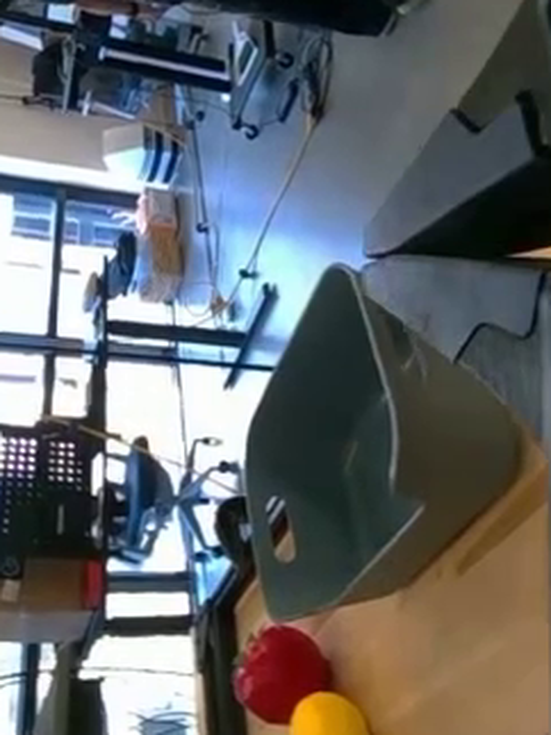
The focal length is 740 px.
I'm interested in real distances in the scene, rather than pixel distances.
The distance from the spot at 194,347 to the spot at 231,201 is 90 centimeters.
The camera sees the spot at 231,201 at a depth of 437 centimeters.
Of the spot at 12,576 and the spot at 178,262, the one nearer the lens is the spot at 12,576.
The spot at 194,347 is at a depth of 441 centimeters.
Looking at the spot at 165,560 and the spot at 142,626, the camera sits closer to the spot at 142,626.
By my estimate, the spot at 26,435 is 263 centimeters from the camera.
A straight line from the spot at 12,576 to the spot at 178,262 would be 337 centimeters long.
